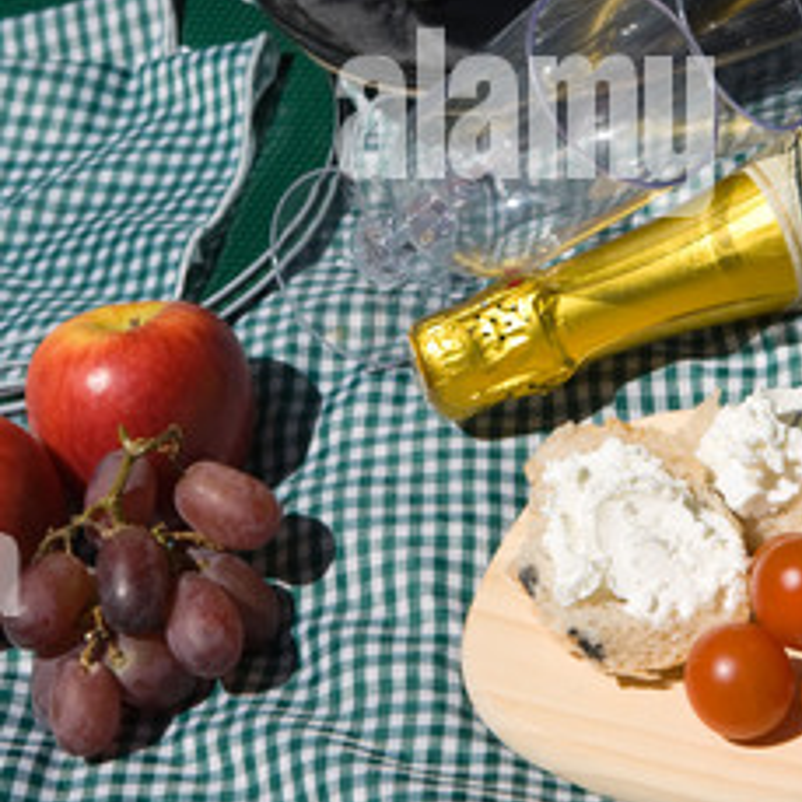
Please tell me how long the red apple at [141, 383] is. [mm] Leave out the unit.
67

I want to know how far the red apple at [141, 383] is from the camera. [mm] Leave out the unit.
852

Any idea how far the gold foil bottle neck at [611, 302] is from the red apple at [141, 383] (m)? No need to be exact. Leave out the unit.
0.15

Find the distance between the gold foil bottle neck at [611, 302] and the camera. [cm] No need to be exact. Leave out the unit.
89

